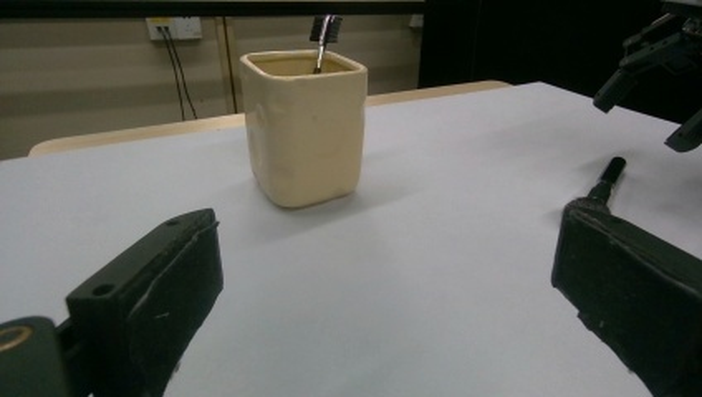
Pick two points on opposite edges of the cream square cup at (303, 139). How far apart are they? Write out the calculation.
Actual span ≈ 13.4 cm
Edge pixels: (303, 50), (303, 205)
Apparent span = 205 − 50 = 155 px
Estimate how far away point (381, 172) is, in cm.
35.7
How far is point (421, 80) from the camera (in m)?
1.514
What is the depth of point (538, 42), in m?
1.197
